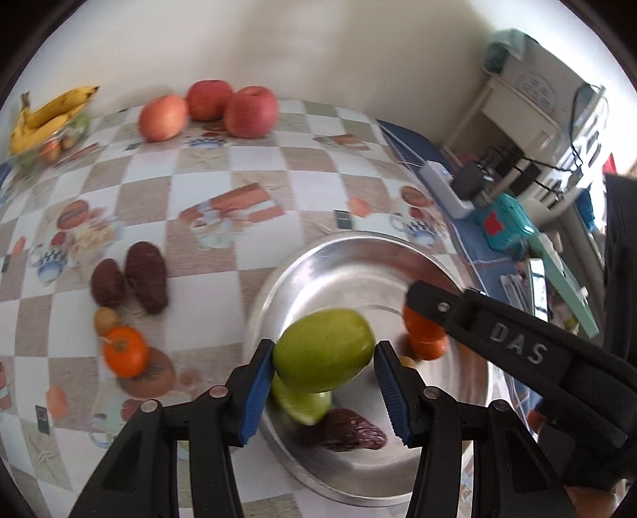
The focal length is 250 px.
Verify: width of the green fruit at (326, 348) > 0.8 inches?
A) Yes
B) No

A)

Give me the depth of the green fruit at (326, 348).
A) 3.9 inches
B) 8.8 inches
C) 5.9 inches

A)

